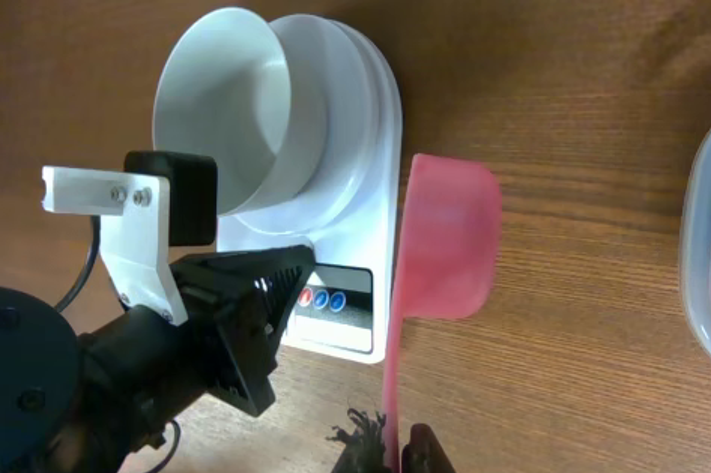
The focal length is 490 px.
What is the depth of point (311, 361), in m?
0.358
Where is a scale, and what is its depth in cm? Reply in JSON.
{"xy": [337, 218], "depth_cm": 31.4}
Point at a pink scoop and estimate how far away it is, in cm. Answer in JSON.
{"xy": [454, 201], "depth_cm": 11.5}
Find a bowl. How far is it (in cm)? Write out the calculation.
Location: (241, 105)
Edges: (175, 48), (306, 182)
Size in pixels = √((306 − 175)² + (182 − 48)²) = 187 px
Physical size ≈ 11.9 cm
Distance from the camera = focal length × physical size ÷ size in pixels = 490 × 11.9 ÷ 187 = 31.2 cm
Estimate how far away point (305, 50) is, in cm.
30.3
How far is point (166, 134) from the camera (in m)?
0.314
